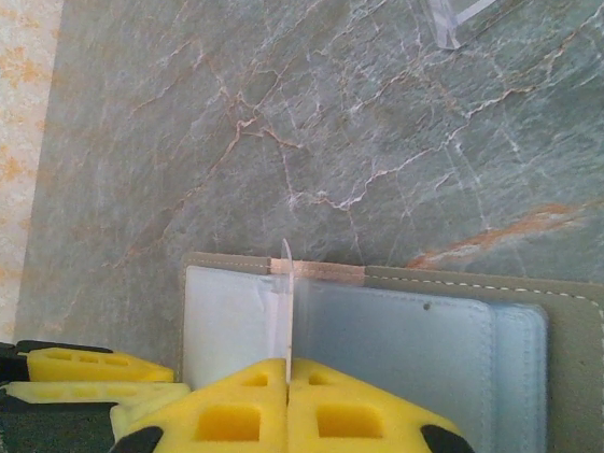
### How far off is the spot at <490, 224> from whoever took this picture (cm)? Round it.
10 cm or so.

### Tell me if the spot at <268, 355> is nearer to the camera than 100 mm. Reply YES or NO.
NO

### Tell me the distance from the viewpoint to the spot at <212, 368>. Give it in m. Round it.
The camera is 0.16 m from the spot at <212, 368>.

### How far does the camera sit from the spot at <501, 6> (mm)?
Its depth is about 106 mm.

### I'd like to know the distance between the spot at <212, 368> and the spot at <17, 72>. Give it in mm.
611 mm

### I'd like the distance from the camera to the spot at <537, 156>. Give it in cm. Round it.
Its depth is about 10 cm.

